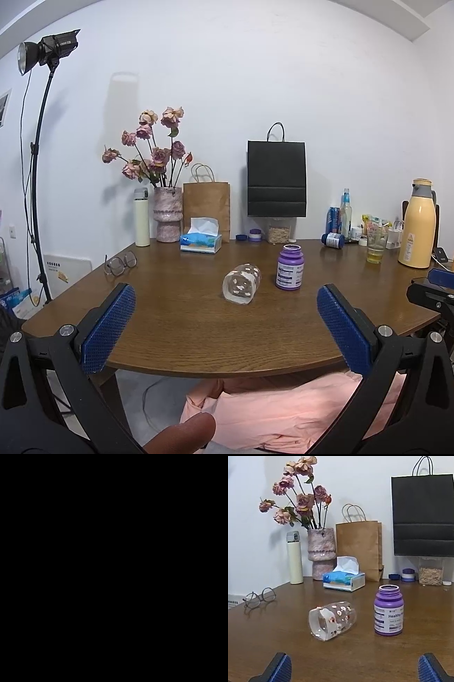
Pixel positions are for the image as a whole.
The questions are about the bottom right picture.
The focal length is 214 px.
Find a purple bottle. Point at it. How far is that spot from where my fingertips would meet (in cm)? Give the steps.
Where the fingertips would meet: at (356, 656), depth ~ 12.9 cm
Purple bottle: at (388, 616), depth ~ 43.2 cm
Forward = object depth - fingertip depth = 43.2 - 12.9 = 30.3 cm
Right of the fingertips ~ 6.8 cm
Down from the fingertips ~ 0.0 cm
Distance = sqrt(forward**2 + right**2 + down**2) = sqrt(30.3**2 + 6.8**2 + 0.0**2) = 31.1 cm
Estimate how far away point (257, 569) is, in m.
1.229
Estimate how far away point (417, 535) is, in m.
0.772
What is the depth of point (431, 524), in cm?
73.5
